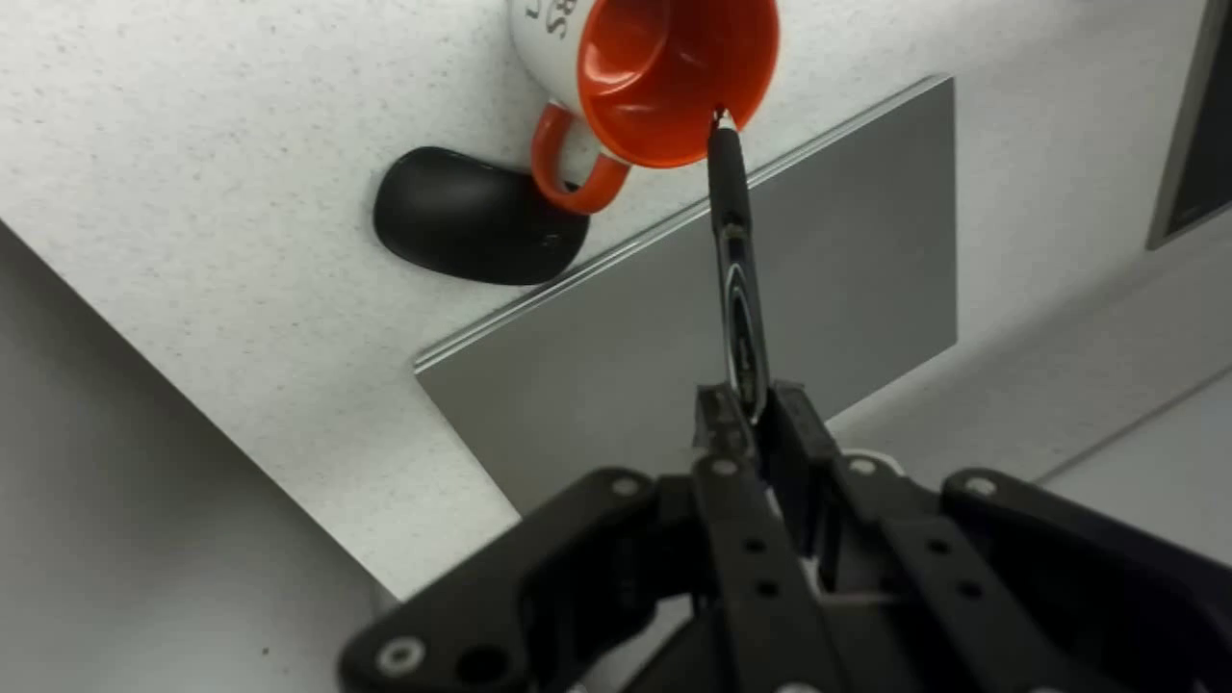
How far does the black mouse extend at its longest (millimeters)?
106
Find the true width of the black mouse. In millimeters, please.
59
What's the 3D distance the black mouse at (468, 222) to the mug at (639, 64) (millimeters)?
111
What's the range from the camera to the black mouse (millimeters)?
347
